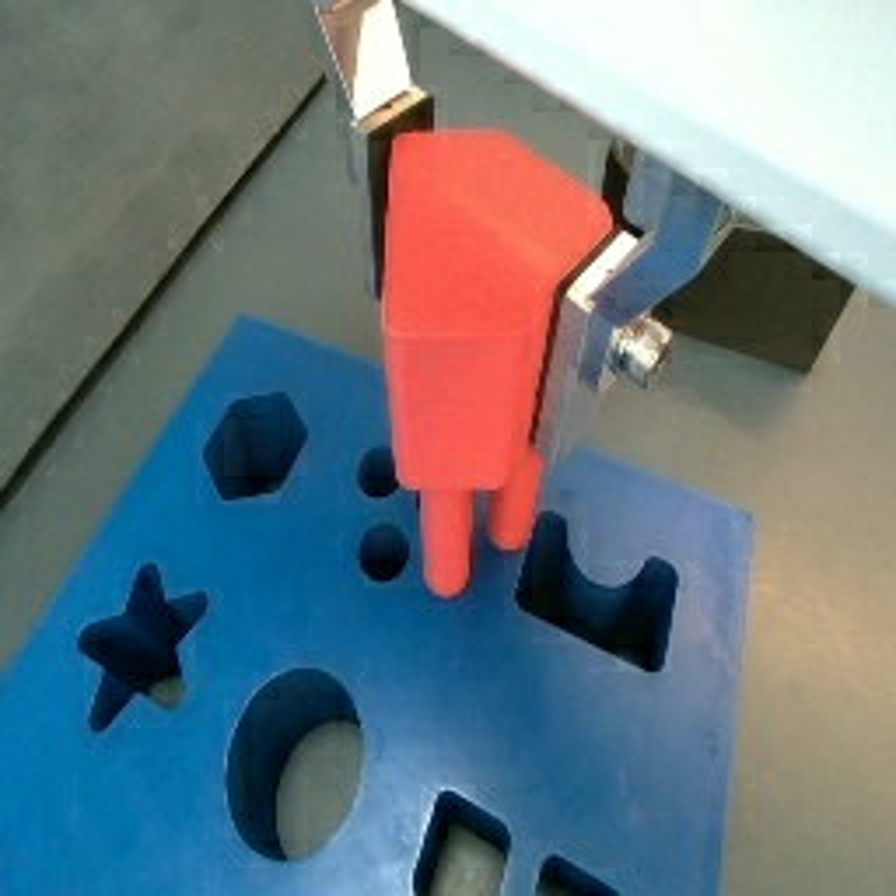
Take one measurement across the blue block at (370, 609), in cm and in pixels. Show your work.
Actual size: about 24.6 cm
Edge pixels: (50, 609), (743, 609)
Apparent size = 743 - 50 = 693 px
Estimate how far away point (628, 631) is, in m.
0.224
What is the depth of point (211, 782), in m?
0.170
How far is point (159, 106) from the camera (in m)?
0.353
